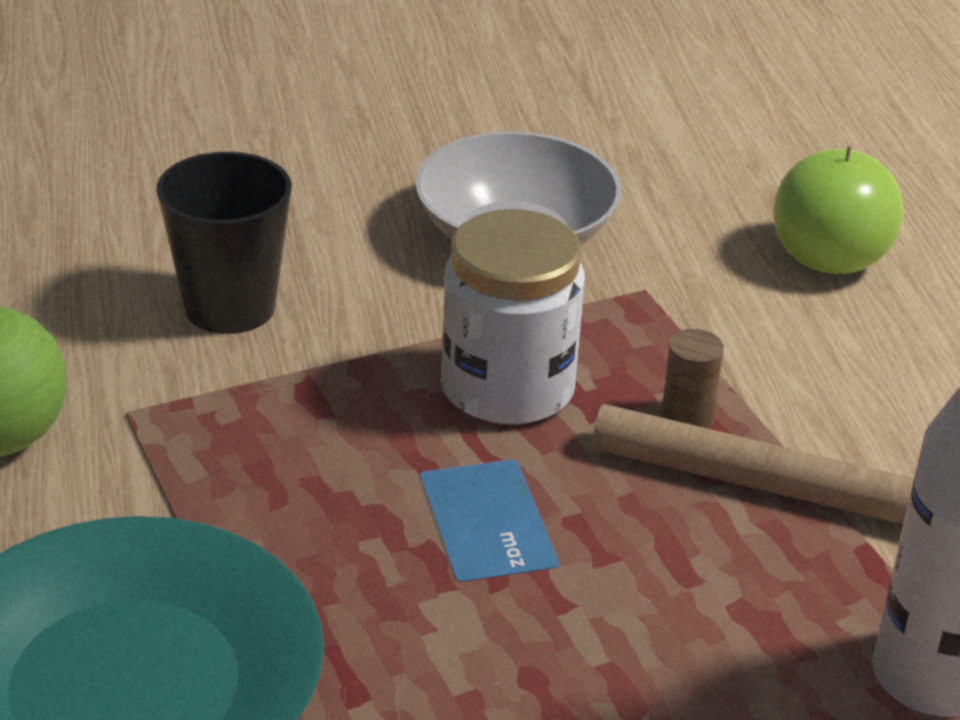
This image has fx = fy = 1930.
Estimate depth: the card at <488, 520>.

about 100.4 cm

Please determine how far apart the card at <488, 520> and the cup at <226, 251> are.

about 22.1 cm

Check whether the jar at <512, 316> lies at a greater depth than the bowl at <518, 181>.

no

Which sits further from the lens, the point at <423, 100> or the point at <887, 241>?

the point at <423, 100>

